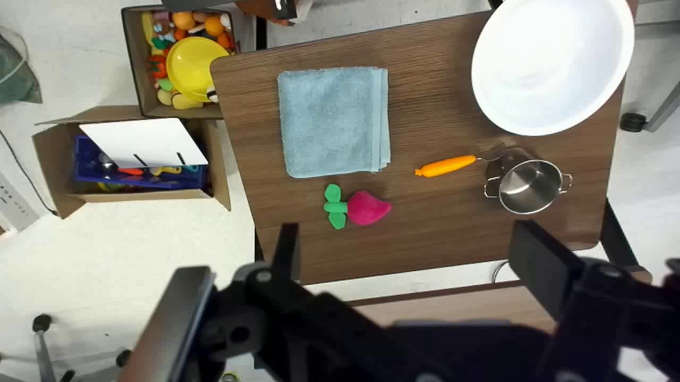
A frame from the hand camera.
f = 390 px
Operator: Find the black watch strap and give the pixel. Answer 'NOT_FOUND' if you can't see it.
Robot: NOT_FOUND
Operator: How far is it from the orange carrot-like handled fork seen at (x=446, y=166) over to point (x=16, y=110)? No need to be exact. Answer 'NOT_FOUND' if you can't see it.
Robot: ~60 inches
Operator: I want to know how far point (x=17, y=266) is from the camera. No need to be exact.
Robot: 68 inches or so.
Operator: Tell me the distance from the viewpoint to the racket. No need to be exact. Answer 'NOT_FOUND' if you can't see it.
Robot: NOT_FOUND
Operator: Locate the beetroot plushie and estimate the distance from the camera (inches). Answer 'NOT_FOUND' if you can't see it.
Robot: (x=367, y=208), 26 inches
